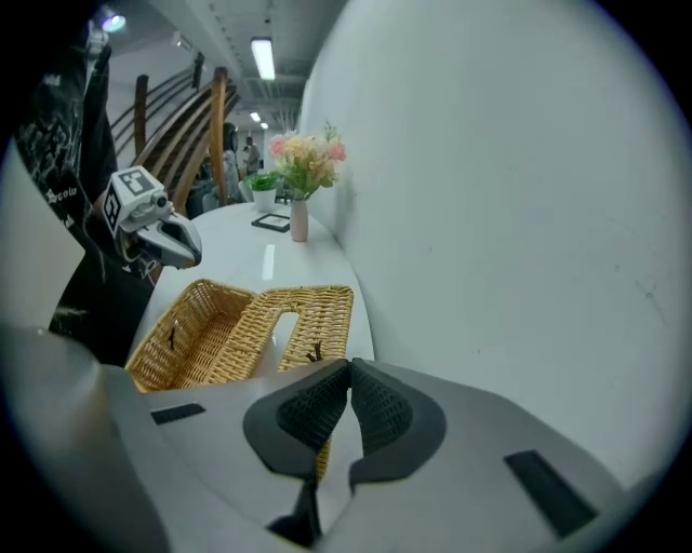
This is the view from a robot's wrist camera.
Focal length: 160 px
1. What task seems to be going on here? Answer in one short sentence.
Someone seems to be handling a woven basket and its lid with hand-held grippers.
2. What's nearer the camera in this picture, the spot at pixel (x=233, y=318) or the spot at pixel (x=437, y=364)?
The spot at pixel (x=437, y=364)
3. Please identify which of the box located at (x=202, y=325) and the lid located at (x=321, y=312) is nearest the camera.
The lid
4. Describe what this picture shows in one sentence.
A gripper's wide-angle view shows woven wicker pieces on a white table beside a white wall, with flowers, a potted plant and a person in dark clothes holding another gripper.
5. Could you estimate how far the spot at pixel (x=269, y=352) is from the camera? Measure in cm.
Approximately 24.3 cm
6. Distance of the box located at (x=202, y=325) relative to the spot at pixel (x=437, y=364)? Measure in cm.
Approximately 37.8 cm
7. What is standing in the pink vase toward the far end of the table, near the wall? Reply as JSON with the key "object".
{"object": "flowers"}
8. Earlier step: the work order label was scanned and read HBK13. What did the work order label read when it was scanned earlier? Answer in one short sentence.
The work order label read HBK13.
